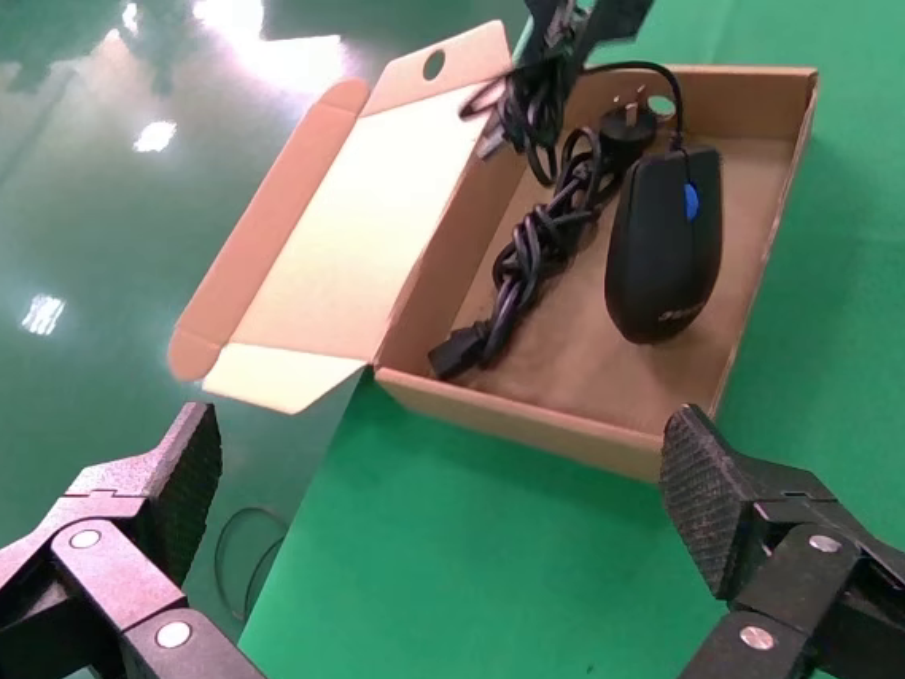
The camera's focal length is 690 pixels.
(1) Turning the photo upside down by spinning it 180 degrees, on which side would the mouse appear, right or left?
Solution: Left.
(2) If a curtain were drawn across the photo starting from the left edge, would the mouse be hidden before the centre is?
Solution: No.
